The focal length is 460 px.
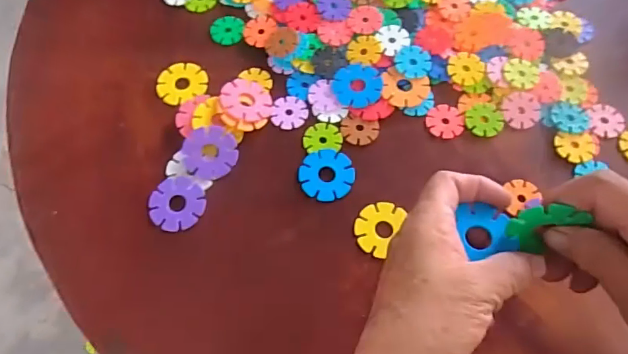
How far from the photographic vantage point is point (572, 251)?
0.240 m

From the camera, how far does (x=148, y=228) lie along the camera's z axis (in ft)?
1.163

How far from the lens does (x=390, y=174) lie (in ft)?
1.227

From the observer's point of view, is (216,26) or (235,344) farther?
(216,26)

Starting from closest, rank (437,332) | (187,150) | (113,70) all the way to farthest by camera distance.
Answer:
1. (437,332)
2. (187,150)
3. (113,70)

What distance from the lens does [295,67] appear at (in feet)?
1.348

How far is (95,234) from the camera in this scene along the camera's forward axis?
351 millimetres

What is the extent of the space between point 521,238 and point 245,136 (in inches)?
8.90

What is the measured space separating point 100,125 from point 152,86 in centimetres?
5.6

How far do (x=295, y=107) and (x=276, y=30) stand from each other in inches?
3.17

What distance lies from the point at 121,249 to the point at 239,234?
8.9 cm

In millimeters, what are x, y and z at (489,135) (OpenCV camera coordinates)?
(147, -34, 385)

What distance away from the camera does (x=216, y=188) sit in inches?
14.46

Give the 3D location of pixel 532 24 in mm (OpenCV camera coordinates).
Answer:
(199, -139, 420)

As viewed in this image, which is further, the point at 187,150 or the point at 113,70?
the point at 113,70

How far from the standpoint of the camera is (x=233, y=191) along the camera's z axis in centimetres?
36.5

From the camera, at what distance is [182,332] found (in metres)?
0.319

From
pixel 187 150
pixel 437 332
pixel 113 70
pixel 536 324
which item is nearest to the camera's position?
pixel 437 332

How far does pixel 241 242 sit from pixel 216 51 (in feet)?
0.608

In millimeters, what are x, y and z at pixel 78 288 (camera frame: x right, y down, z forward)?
(-169, 80, 331)

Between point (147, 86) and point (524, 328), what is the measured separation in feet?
1.177

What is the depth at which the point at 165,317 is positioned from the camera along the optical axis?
1.046 ft

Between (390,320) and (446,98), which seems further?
(446,98)
